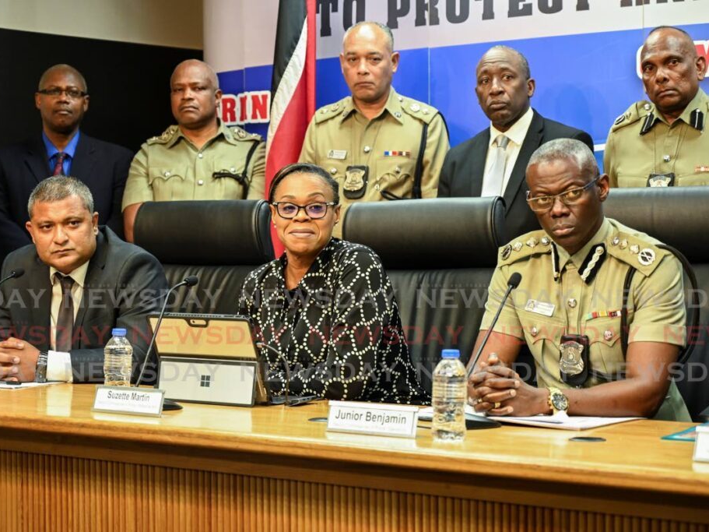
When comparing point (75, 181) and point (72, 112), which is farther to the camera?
point (72, 112)

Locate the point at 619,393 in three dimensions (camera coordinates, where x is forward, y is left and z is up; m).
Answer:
(2.34, -0.60, -0.29)

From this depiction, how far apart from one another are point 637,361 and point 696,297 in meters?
0.36

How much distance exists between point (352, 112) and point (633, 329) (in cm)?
225

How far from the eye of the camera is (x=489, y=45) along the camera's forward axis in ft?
16.7

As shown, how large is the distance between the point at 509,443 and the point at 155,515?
776 millimetres

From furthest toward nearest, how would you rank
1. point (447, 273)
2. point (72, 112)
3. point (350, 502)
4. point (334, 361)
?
point (72, 112), point (447, 273), point (334, 361), point (350, 502)

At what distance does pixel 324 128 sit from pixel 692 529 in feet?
10.4

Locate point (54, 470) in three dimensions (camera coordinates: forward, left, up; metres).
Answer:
(2.30, 0.67, -0.46)

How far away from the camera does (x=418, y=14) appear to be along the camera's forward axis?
528 cm

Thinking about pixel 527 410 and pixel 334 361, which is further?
pixel 334 361

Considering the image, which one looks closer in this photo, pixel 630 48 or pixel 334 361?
pixel 334 361

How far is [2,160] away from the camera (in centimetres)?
488

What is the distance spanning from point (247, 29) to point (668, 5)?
225 centimetres

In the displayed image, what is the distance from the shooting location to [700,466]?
1601 mm

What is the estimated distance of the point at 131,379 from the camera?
2.97 meters

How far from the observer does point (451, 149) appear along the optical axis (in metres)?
4.24

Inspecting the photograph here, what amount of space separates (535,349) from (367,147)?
184cm

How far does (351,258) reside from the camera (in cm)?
281

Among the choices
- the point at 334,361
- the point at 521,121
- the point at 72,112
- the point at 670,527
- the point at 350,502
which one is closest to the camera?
the point at 670,527

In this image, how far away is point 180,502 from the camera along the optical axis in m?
2.10

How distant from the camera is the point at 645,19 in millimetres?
4746

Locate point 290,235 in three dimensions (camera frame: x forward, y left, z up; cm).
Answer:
(282, 18, 8)
